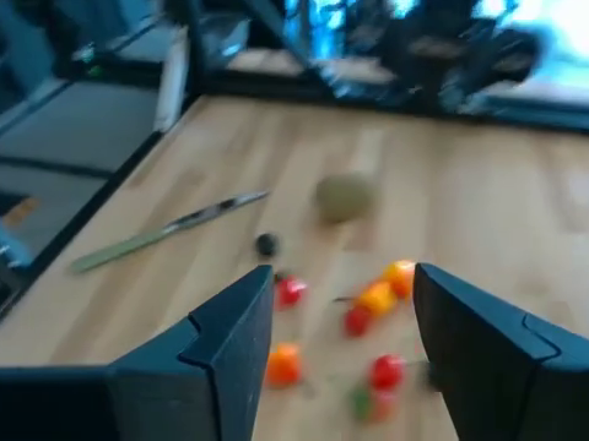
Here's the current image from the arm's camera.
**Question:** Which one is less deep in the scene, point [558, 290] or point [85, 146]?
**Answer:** Of point [558, 290] and point [85, 146], the shallower in depth is point [558, 290].

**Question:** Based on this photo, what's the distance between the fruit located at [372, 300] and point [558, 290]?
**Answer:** The vector from the fruit located at [372, 300] to point [558, 290] has a length of 7.3 in.

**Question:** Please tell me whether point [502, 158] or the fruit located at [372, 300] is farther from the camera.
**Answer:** Measured from the camera, the farther of point [502, 158] and the fruit located at [372, 300] is point [502, 158].

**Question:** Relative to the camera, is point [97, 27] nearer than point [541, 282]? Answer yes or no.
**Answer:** no

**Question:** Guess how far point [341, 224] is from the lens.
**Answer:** Seen from the camera, point [341, 224] lies at a depth of 17.2 in.

